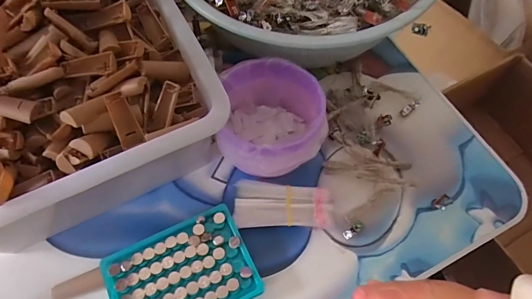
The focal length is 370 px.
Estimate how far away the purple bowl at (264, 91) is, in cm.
38.1
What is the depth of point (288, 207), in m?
0.38
